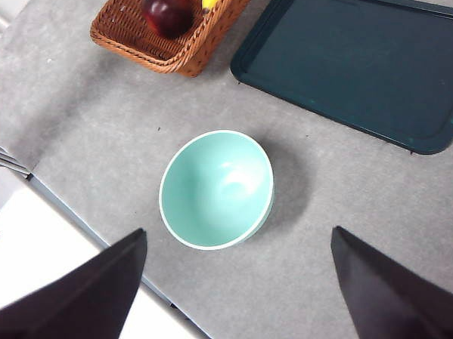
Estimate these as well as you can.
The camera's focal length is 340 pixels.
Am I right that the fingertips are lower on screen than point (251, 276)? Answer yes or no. no
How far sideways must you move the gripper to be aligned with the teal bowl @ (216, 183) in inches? 1.0 inches to the left
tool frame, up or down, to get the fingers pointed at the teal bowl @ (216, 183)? down
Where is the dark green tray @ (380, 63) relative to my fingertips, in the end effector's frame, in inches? 6.0 inches to the right, 1.3 inches up, 10.9 inches forward
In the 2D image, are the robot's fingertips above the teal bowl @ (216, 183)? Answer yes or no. no
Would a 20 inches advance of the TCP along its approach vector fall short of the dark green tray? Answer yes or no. no
